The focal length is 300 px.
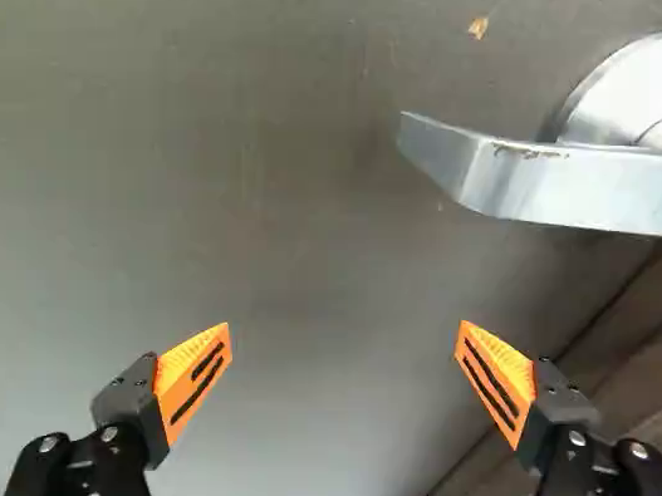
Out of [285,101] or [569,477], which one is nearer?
[569,477]

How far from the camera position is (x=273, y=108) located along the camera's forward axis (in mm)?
169

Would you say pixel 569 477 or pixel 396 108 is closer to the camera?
pixel 569 477

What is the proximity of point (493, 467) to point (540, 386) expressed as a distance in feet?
1.032

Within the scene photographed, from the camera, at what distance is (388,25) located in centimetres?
15.0

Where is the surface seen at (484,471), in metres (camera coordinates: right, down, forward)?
(0.185, 0.270, 0.342)

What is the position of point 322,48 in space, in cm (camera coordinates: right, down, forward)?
(-0.4, -10.0, 15.6)

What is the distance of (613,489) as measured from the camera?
0.093m

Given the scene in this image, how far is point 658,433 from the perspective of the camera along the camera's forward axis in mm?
165

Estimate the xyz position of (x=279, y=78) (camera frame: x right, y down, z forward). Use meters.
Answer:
(-0.027, -0.089, 0.163)

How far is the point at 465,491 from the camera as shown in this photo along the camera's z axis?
0.372 metres

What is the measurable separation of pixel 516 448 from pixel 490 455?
298mm

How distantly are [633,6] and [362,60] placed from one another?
0.138m

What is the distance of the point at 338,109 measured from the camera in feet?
0.553

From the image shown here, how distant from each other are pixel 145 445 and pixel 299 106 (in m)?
0.171

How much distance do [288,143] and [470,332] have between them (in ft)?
0.485

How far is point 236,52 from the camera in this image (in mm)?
155

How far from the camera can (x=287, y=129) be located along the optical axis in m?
0.173

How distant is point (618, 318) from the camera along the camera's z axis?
0.676 feet

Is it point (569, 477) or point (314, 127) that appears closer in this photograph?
point (569, 477)

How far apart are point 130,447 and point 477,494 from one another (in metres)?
0.417
